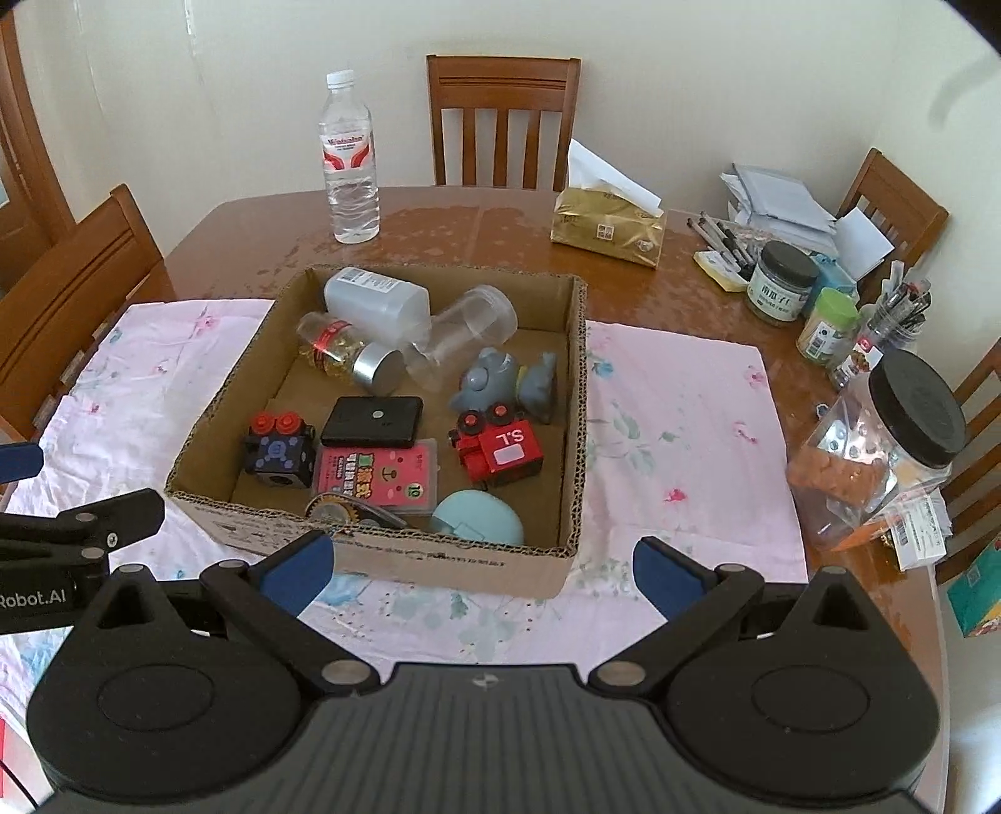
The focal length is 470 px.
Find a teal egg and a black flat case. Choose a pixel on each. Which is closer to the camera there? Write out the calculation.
Teal egg: pixel (479, 515), depth ≈ 28.0 cm
Black flat case: pixel (373, 421), depth ≈ 32.4 cm
Comparison: 28.0 < 32.4
Closer to the camera: teal egg
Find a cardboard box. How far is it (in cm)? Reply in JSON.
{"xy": [401, 558], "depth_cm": 24.5}
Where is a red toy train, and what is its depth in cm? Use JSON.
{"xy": [499, 449], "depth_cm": 29.7}
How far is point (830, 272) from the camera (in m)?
0.407
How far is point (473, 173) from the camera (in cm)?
113.1
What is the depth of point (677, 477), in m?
0.336
